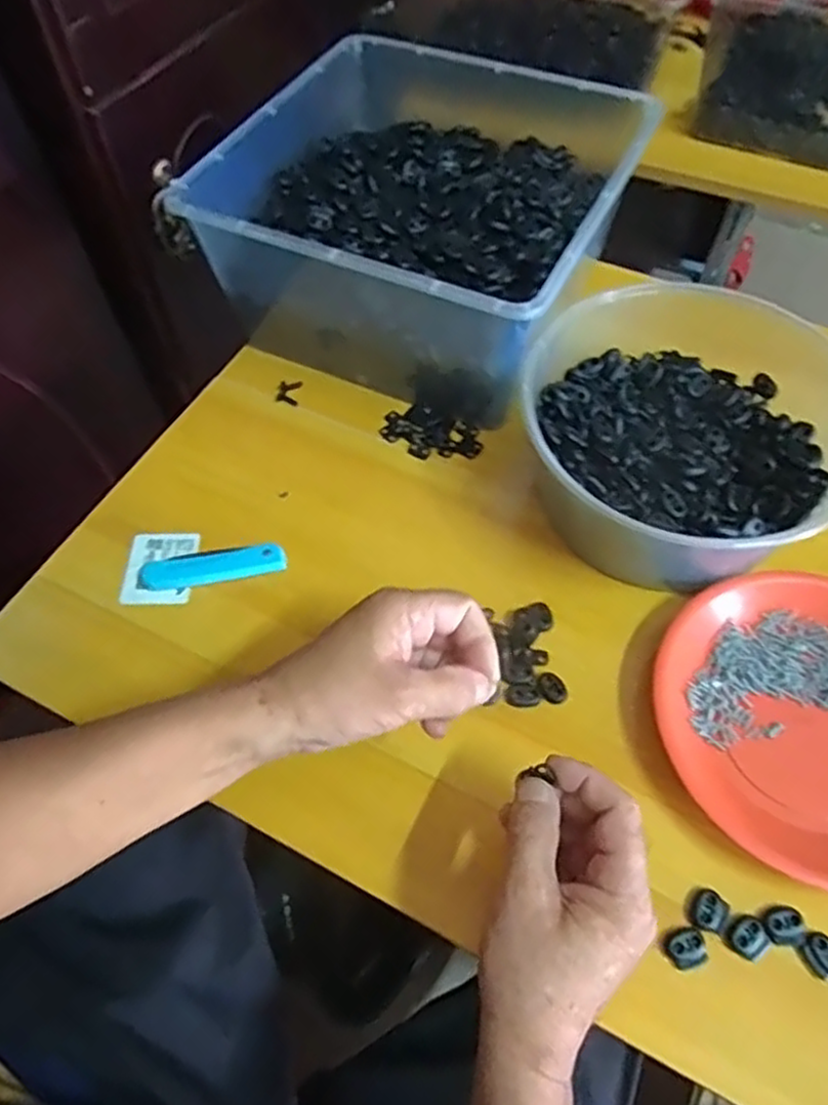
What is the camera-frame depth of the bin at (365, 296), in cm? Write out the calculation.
Edge pixels: (173, 179), (554, 315)
True size parallel to the image plane ~ 34.4 cm
Size in the image = sqrt((554 - 173)**2 + (315 - 179)**2) = 405 px
Focal length ~ 720 px
Distance from the camera = focal length * true size / size in the image = 720 * 34.4 / 405 = 61.2 cm
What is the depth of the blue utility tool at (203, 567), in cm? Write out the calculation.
Edge pixels: (137, 582), (286, 554)
True size parallel to the image plane ~ 10.8 cm
Size in the image = sqrt((286 - 137)**2 + (582 - 554)**2) = 152 px
Distance from the camera = focal length * true size / size in the image = 720 * 10.8 / 152 = 51.2 cm
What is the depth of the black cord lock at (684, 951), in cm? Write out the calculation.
Edge pixels: (662, 948), (706, 948)
True size parallel to the image plane ~ 2.4 cm
Size in the image = 706 - 662 = 44 px
Distance from the camera = focal length * true size / size in the image = 720 * 2.4 / 44 = 39.3 cm
